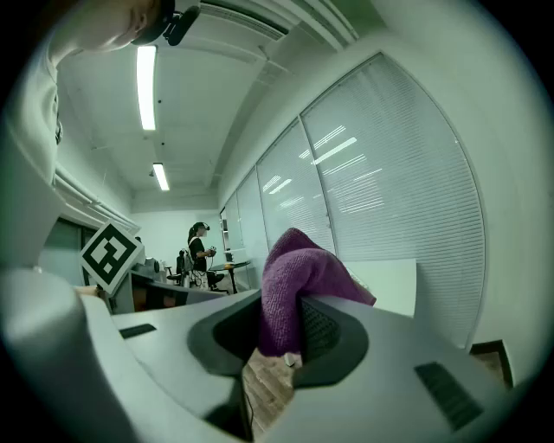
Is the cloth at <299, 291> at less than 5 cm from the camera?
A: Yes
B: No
B
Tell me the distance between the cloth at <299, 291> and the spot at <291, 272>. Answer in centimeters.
1.6 cm
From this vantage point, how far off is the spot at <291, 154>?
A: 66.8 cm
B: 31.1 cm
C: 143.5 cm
C
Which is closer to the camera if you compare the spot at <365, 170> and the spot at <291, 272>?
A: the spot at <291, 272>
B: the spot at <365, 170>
A
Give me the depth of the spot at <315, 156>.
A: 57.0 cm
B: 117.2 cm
B
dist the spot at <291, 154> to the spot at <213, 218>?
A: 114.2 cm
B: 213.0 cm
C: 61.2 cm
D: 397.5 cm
D
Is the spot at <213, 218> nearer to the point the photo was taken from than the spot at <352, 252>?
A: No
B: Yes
A
